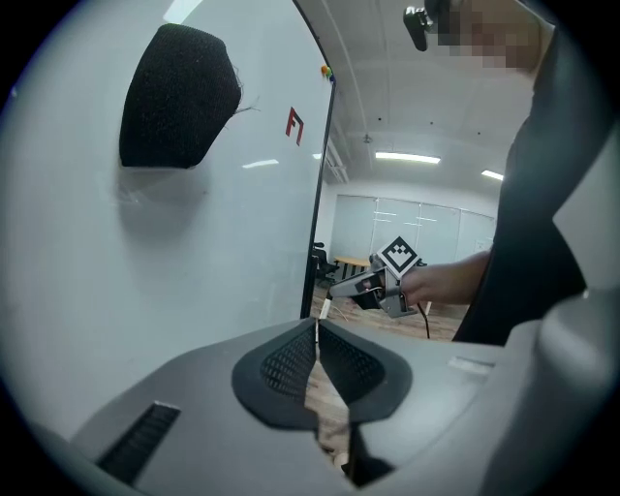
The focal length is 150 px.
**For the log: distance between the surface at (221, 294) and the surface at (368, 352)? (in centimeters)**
Somewhere around 15.8 centimeters.

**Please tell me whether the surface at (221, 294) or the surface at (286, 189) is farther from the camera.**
The surface at (286, 189) is the more distant one.

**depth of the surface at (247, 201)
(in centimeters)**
16.5 centimeters.

